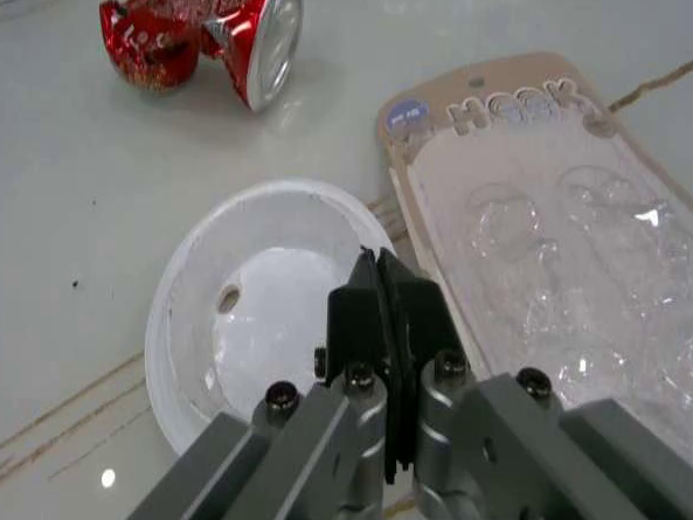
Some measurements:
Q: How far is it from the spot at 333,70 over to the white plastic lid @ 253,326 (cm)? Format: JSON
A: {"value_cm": 13}
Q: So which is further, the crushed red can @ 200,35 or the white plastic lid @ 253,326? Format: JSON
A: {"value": "crushed red can"}
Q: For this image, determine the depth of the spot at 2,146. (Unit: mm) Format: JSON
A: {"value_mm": 235}
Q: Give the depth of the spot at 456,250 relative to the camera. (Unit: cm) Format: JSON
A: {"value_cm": 16}
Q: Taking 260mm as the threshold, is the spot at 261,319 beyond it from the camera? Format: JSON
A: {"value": false}
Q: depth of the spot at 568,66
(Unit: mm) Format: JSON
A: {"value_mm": 202}
